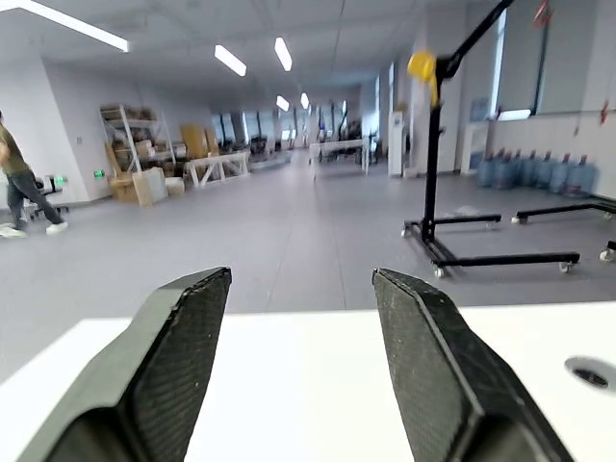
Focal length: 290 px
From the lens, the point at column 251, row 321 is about 448 millimetres away.
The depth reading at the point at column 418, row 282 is 81 millimetres.
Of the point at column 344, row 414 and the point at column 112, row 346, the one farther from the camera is the point at column 344, row 414.
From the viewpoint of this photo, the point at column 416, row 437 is 69 millimetres away.
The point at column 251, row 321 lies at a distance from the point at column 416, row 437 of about 400 millimetres.
